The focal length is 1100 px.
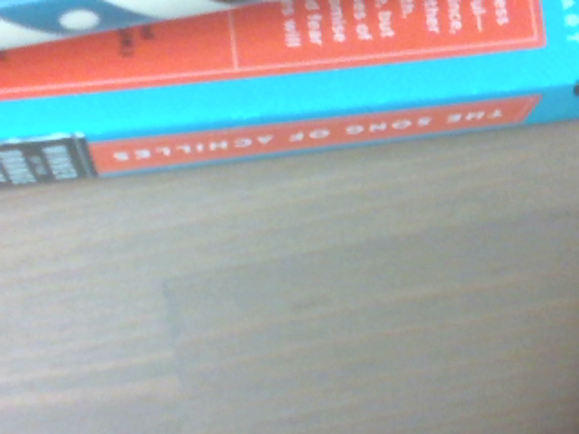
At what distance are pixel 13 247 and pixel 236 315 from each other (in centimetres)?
4.5

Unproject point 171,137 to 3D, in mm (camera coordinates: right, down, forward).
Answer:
(-21, -14, 200)

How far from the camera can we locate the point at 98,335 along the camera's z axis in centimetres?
21.4

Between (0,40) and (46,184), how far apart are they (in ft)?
0.155

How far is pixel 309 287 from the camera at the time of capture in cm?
21.8

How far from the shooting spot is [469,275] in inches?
8.70

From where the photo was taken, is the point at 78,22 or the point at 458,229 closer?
the point at 78,22

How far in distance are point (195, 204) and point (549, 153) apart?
0.241 ft

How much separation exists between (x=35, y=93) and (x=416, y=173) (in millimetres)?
77

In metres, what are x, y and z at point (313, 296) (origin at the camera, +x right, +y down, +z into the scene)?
(0.005, 0.016, 0.218)

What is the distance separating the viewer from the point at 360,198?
0.222 metres

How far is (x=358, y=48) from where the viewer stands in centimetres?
20.0

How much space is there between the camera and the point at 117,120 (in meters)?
0.194

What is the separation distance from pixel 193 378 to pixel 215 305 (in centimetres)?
1.5

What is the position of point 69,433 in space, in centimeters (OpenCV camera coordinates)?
(-4.2, 4.1, 20.9)

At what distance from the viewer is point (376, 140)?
0.720ft

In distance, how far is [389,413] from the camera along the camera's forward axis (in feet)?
0.703

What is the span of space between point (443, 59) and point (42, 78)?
0.072 metres

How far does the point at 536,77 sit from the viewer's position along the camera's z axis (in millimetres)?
203
